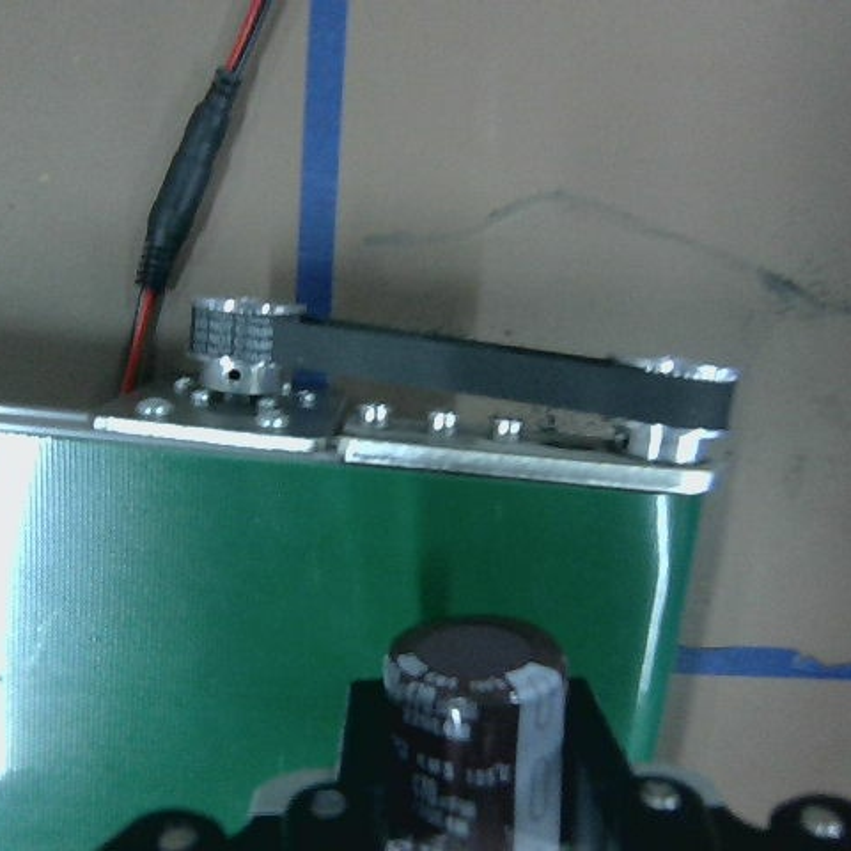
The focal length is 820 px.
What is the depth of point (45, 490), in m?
0.161
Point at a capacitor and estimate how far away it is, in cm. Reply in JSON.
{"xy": [476, 683], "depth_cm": 12.8}
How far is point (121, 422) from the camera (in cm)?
15.9
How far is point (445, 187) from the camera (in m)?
0.219
